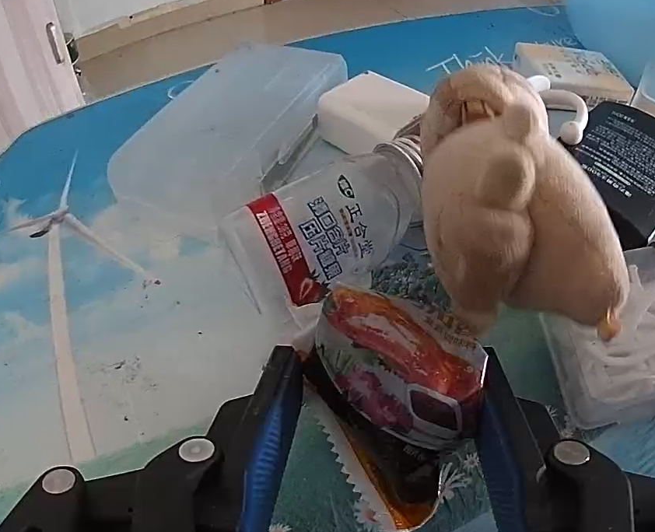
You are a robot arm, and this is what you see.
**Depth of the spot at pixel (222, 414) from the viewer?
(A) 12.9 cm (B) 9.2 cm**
(B)

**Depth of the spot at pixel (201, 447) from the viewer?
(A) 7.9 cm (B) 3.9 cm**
(A)

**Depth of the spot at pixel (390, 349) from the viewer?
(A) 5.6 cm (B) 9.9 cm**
(B)

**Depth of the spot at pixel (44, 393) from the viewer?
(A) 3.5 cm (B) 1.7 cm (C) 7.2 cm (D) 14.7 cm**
(D)

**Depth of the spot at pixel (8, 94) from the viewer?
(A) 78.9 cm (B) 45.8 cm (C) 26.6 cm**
(A)

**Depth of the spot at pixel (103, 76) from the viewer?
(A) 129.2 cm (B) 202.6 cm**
(A)

